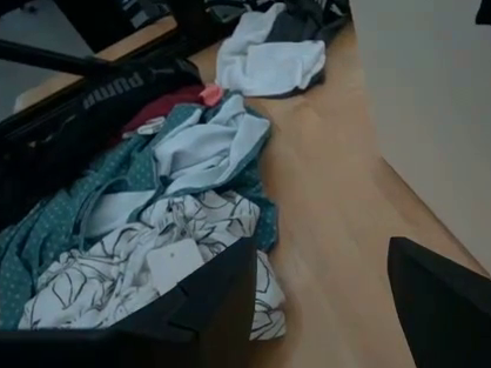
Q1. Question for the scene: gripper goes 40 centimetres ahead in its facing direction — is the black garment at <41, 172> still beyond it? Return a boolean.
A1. false

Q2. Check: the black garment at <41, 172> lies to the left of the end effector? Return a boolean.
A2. true

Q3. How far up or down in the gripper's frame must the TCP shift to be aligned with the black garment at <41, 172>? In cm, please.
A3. down 6.5

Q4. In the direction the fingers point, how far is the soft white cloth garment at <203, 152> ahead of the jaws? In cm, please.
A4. 24.5

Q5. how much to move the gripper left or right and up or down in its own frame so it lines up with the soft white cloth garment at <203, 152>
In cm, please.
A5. left 8.7 / down 3.6

